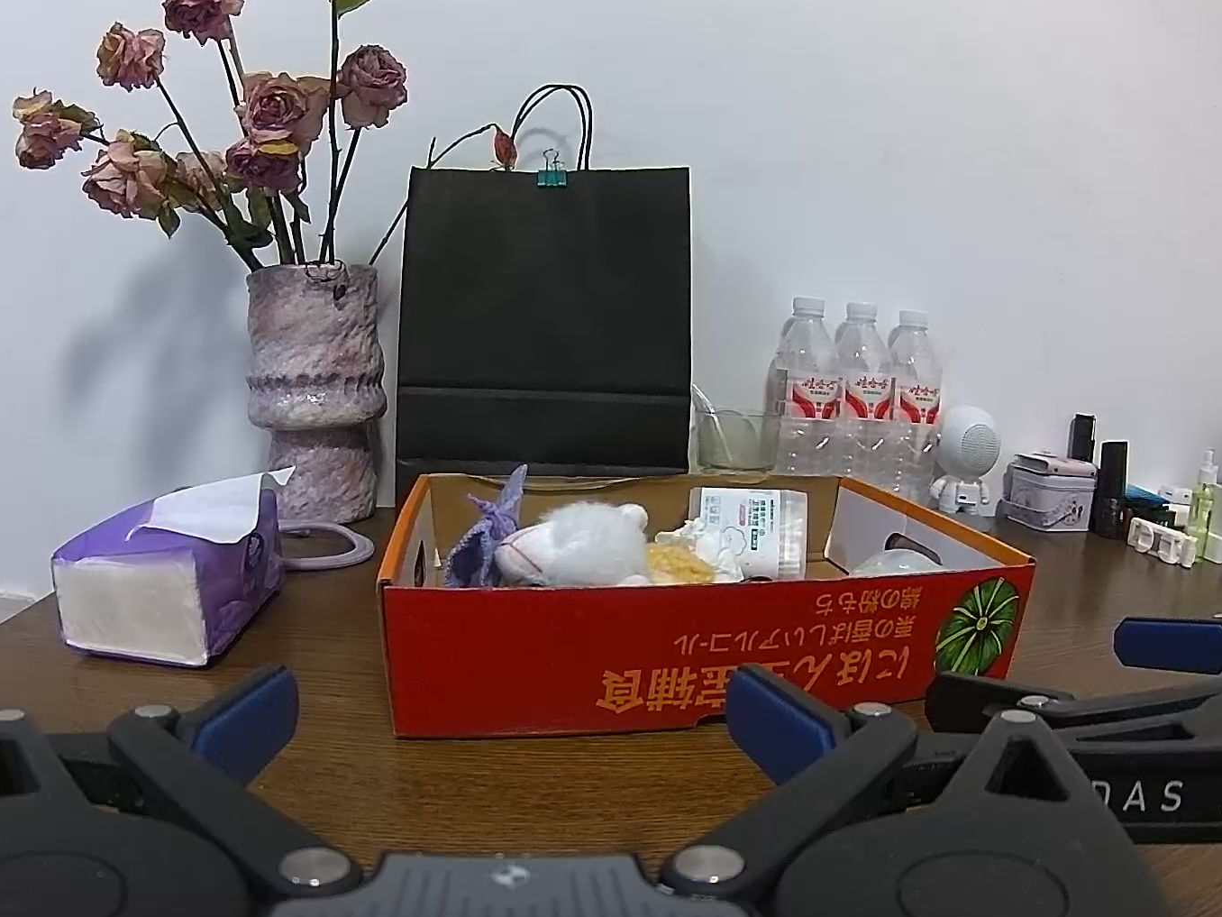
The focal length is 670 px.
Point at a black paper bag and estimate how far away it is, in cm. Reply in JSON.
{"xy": [543, 322], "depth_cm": 55.8}
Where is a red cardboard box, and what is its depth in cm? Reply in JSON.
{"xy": [697, 655], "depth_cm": 26.5}
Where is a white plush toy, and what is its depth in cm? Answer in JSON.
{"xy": [579, 543], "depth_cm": 26.4}
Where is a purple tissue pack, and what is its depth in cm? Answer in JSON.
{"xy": [168, 588], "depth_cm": 31.1}
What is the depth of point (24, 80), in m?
0.617
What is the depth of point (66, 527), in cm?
74.6
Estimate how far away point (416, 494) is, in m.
0.403
